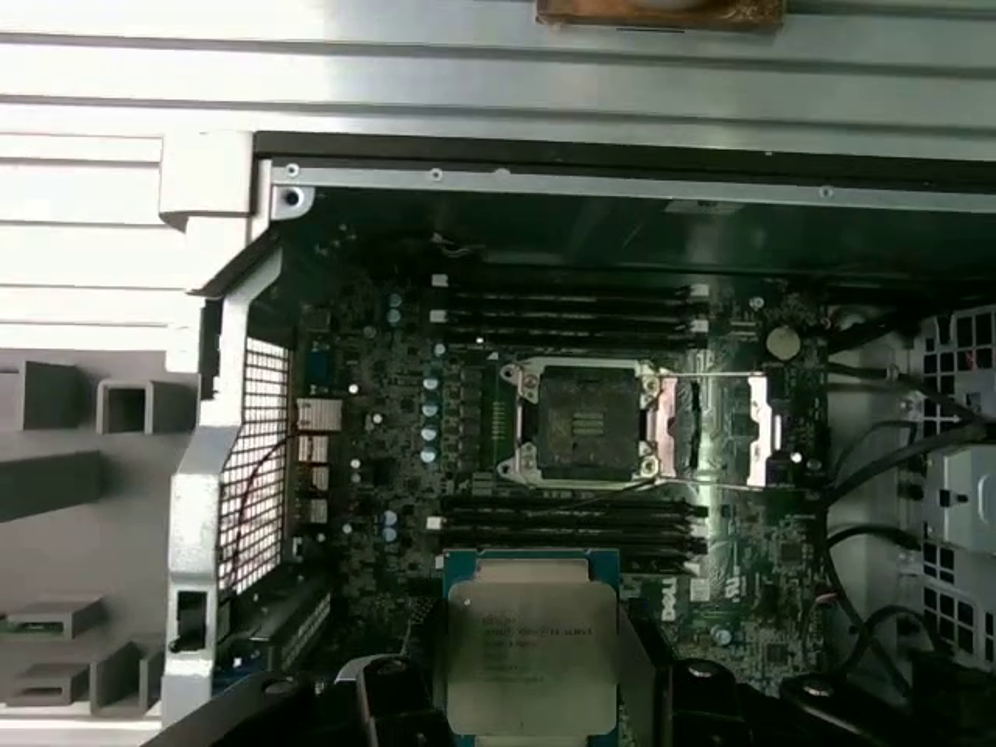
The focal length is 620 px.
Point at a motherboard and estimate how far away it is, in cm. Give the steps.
Location: (634, 413)
Edge pixels: (297, 446), (827, 473)
Size in pixels = √((827 - 297)² + (473 - 446)²) = 531 px
Actual size ≈ 30.3 cm
Depth = focal length · actual size / size in pixels = 620 · 30.3 / 531 = 35.4 cm
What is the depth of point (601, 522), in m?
0.356
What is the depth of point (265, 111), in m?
0.384
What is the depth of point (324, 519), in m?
0.341
